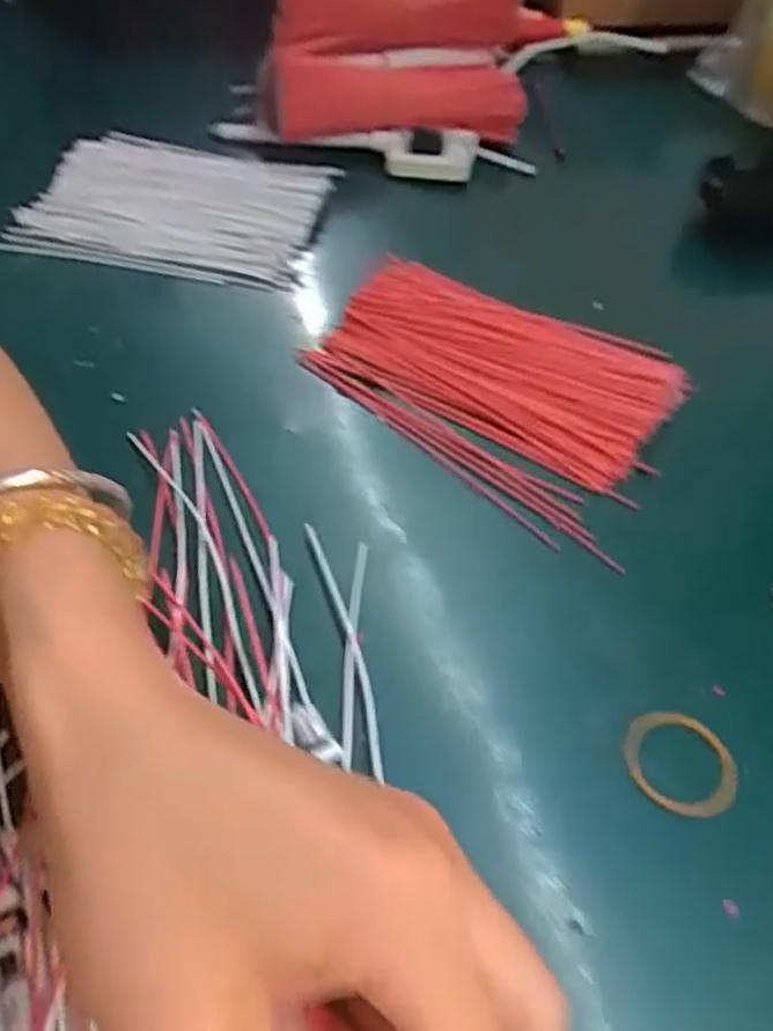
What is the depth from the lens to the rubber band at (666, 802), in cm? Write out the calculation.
Edge pixels: (625, 764), (736, 764)
Physical size parallel to the image plane ≈ 3.3 cm
Size in pixels = 736 − 625 = 111 px
Focal length ≈ 820 px
Distance = focal length × physical size / size in pixels = 820 × 3.3 / 111 = 24.4 cm
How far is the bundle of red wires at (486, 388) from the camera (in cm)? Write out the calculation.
Edge pixels: (312, 349), (650, 472)
Physical size parallel to the image plane ≈ 15.7 cm
Size in pixels = √((650 − 312)² + (472 − 349)²) = 360 px
Distance = focal length × physical size / size in pixels = 820 × 15.7 / 360 = 35.8 cm
